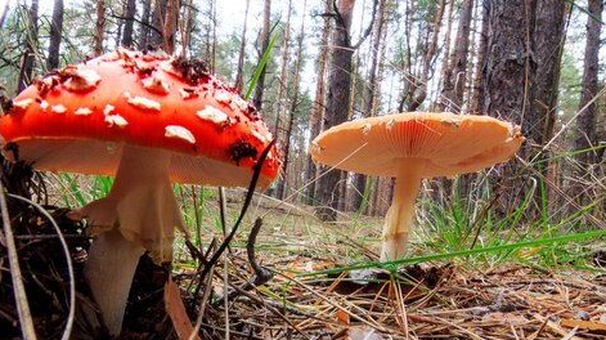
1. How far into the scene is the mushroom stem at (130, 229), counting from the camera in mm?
186 millimetres.
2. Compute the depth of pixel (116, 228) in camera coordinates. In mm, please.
191 millimetres.
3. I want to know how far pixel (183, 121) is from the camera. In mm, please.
155 millimetres.
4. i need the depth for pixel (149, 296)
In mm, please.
211 millimetres.
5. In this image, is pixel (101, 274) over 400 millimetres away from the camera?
No.
